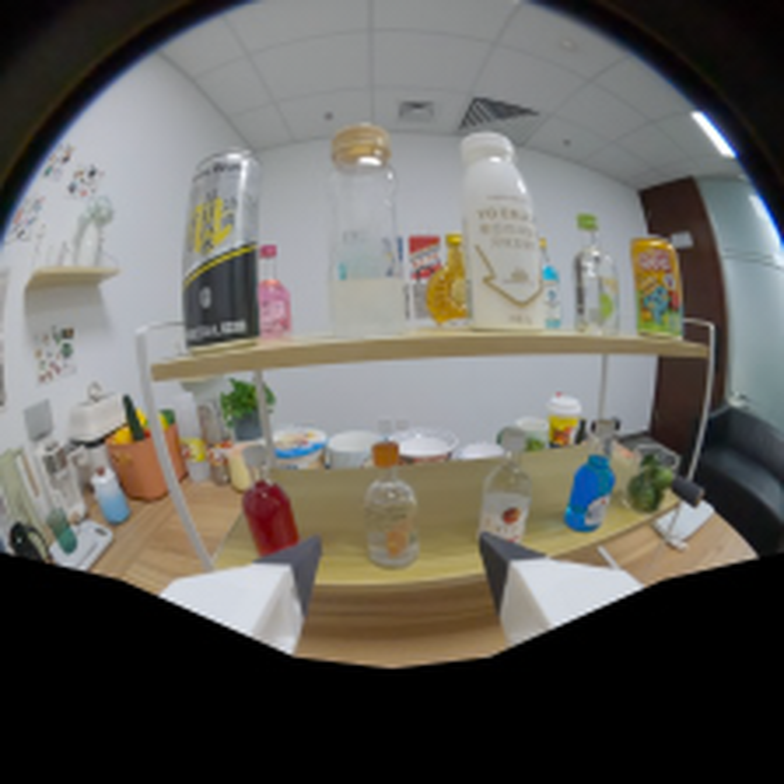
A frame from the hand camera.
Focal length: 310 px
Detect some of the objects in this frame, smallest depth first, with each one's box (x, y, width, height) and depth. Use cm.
- black and silver can: [182, 150, 77, 200], 14.5 cm
- white milk bottle: [462, 133, 84, 196], 15.5 cm
- clear glass bottle: [329, 122, 77, 218], 15.6 cm
- clear glass bottle: [574, 214, 46, 122], 17.6 cm
- clear glass bottle: [364, 441, 56, 126], 19.5 cm
- red liquid bottle: [242, 466, 56, 90], 19.6 cm
- clear glass bottle: [480, 427, 52, 115], 20.1 cm
- blue bottle: [564, 420, 52, 112], 20.3 cm
- clear glass bottle: [539, 238, 21, 91], 26.2 cm
- pink bottle: [259, 245, 31, 91], 26.8 cm
- clear glass bottle: [427, 234, 42, 92], 27.6 cm
- two-tier wooden shelf rack: [136, 326, 578, 262], 30.4 cm
- white bowl: [388, 427, 70, 39], 62.5 cm
- white bowl: [326, 430, 56, 39], 64.9 cm
- white bowl: [455, 441, 49, 21], 66.5 cm
- green potted plant: [220, 378, 56, 63], 128.9 cm

